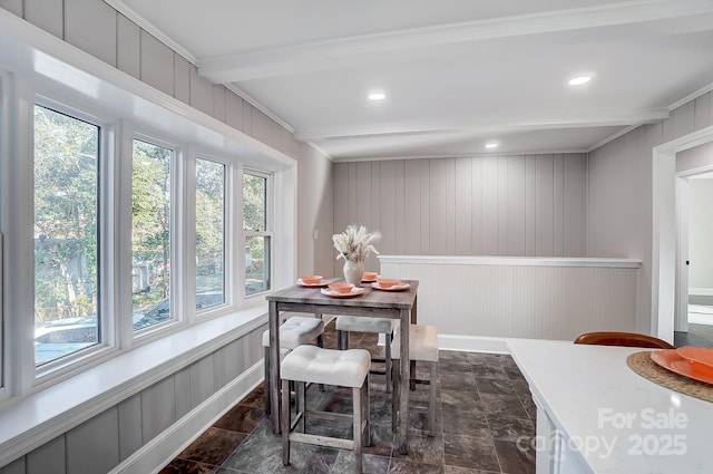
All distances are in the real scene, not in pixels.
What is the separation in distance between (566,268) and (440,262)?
1260 mm

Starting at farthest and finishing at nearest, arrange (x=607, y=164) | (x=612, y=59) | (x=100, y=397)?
(x=607, y=164), (x=612, y=59), (x=100, y=397)

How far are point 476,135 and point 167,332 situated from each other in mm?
3516

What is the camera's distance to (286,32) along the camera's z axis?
181 cm

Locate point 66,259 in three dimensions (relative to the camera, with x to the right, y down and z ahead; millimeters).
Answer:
(-1492, 115, 1669)

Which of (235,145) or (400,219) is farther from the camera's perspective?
(400,219)

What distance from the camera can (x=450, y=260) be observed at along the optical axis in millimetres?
3549

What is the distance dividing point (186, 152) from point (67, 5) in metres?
1.15

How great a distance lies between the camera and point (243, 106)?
102 inches

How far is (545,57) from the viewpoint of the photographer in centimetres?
206

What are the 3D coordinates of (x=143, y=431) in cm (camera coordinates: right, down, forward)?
(-113, 103, 173)

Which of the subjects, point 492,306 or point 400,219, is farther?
point 400,219

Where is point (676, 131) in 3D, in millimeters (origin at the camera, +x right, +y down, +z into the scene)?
(2773, -916, 2811)

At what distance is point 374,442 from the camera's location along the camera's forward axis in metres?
2.00

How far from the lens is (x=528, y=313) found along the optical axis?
343 centimetres

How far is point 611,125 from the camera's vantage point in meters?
3.03

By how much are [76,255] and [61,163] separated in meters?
0.48

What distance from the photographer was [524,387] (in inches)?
107

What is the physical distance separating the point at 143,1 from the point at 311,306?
1.75 metres

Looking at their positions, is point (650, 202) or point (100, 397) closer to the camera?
point (100, 397)

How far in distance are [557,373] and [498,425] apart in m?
1.44

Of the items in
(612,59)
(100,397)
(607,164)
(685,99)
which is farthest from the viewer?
(607,164)

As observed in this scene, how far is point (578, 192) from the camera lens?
4.40 meters
